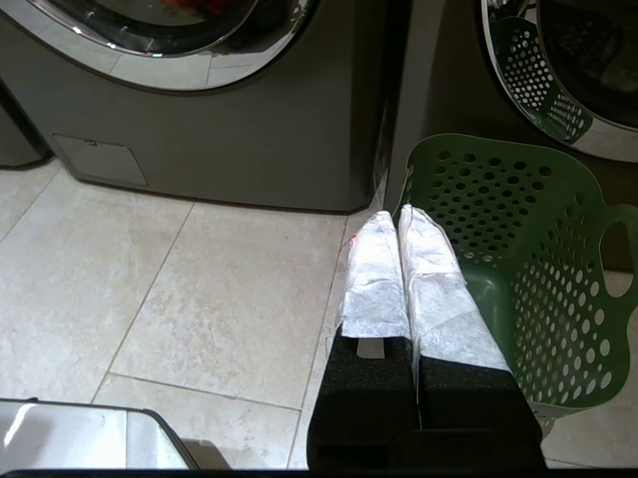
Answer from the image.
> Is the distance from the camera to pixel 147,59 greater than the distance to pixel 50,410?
yep
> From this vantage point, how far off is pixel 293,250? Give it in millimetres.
896 millimetres
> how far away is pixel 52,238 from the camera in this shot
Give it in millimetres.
931 millimetres
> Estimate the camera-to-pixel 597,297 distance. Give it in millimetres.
506 millimetres
